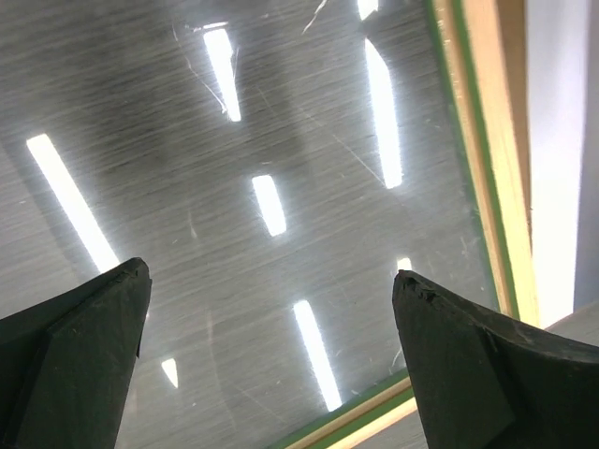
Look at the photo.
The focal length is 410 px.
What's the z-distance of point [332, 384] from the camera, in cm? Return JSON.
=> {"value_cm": 28.3}
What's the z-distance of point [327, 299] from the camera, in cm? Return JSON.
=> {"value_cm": 24.9}
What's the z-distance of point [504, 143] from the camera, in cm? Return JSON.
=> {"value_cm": 21.9}
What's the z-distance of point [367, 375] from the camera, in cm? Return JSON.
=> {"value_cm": 29.0}
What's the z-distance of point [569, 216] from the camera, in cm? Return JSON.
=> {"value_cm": 27.6}
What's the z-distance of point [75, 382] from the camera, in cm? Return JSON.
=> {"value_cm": 9.1}
